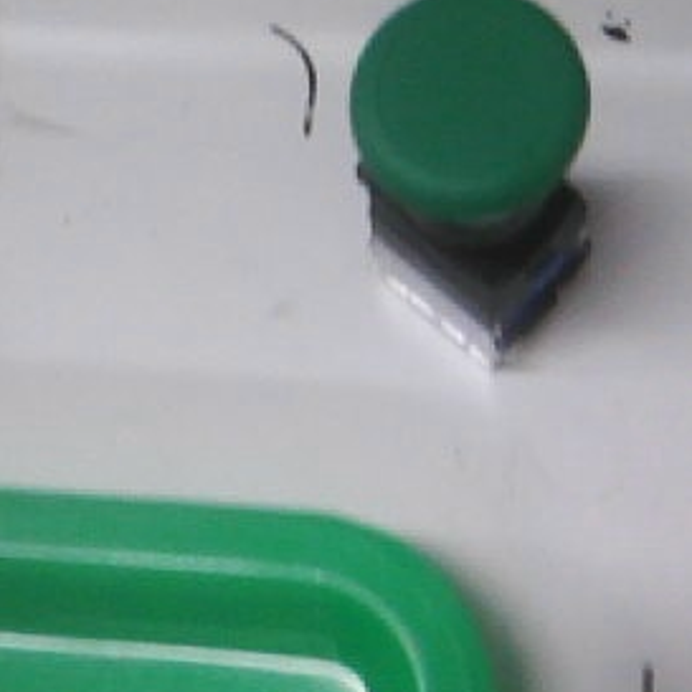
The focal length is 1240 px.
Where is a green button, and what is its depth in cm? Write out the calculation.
Location: (472, 77)
Endpoints: (354, 119), (586, 90)
Size in the image = sqrt((586 - 354)^2 + (119 - 90)^2) = 234 px
Physical size ≈ 3.8 cm
Depth = focal length * physical size / size in the image = 1240 * 3.8 / 234 = 20.1 cm
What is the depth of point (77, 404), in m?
0.266
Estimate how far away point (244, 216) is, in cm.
27.7
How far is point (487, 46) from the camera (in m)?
0.203
